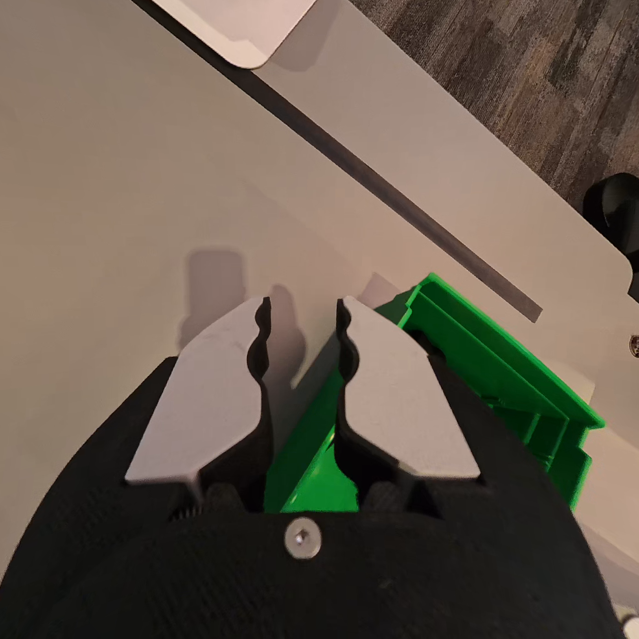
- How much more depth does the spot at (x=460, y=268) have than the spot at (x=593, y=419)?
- Approx. 10 cm.
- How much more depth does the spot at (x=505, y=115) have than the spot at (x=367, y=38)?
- Approx. 105 cm.
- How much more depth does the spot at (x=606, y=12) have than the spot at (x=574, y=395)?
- Approx. 142 cm.
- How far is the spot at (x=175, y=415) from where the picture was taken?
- Approx. 7 cm.
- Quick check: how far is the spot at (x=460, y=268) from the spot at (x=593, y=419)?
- Approx. 19 cm.
